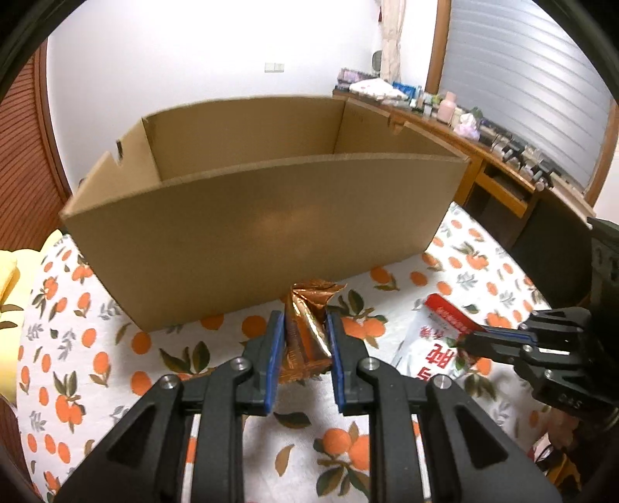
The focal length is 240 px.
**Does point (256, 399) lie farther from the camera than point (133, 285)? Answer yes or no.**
No.

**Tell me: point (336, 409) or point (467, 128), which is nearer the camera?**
Point (336, 409).

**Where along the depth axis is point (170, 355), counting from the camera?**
0.151 m.

